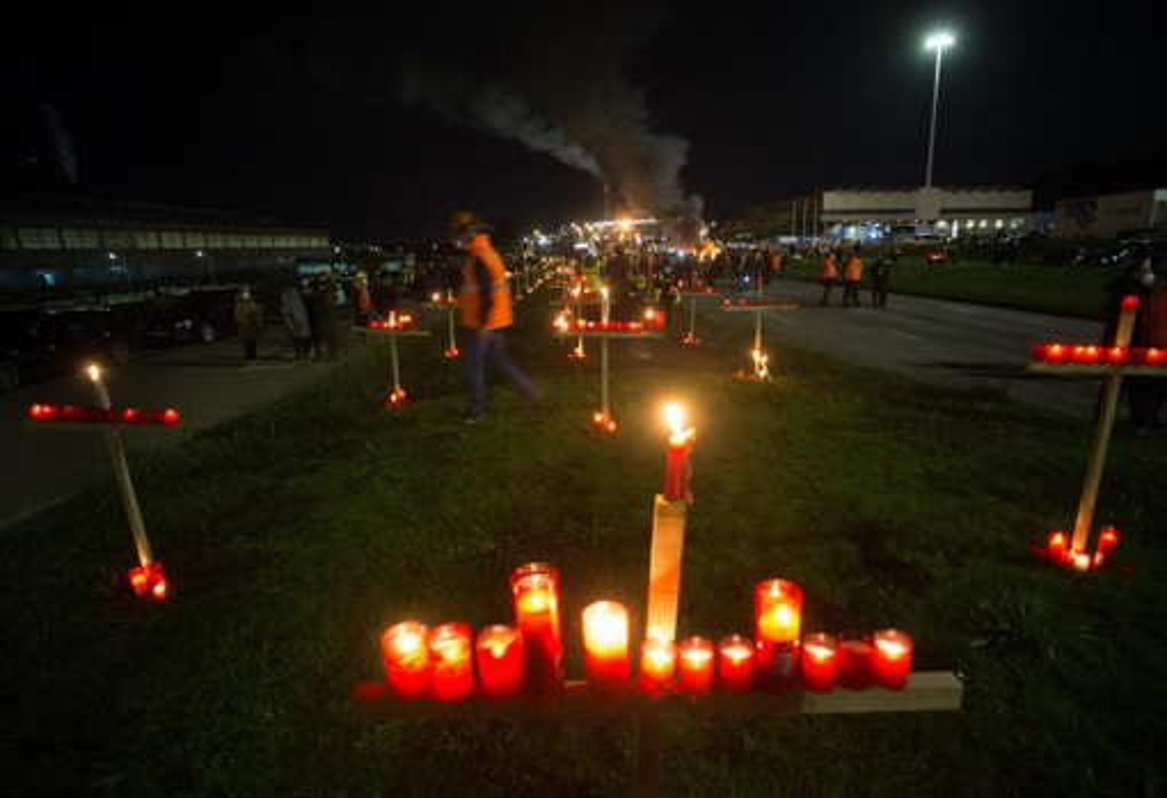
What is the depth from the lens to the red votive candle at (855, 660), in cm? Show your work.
Edge pixels: (856, 636), (854, 690)
True size across the view ≈ 18.6 cm
Size in pixels = sqrt((856 - 854)^2 + (690 - 636)^2) = 54 px
Focal length ≈ 590 px
Distance from the camera = focal length * true size / size in pixels = 590 * 18.6 / 54 = 203.2 cm
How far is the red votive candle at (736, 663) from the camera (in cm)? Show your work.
Edge pixels: (736, 634), (736, 692)
True size across the view ≈ 19.9 cm
Size in pixels = 692 - 634 = 58 px
Distance from the camera = focal length * true size / size in pixels = 590 * 19.9 / 58 = 202.4 cm
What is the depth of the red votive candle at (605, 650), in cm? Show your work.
Edge pixels: (604, 599), (608, 701)
True size across the view ≈ 33.9 cm
Size in pixels = sqrt((608 - 604)^2 + (701 - 599)^2) = 102 px
Distance from the camera = focal length * true size / size in pixels = 590 * 33.9 / 102 = 196.1 cm
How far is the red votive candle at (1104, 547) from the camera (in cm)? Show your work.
Edge pixels: (1110, 526), (1101, 567)
True size across the view ≈ 30.1 cm
Size in pixels = sqrt((1110 - 1101)^2 + (567 - 526)^2) = 42 px
Distance from the camera = focal length * true size / size in pixels = 590 * 30.1 / 42 = 422.8 cm
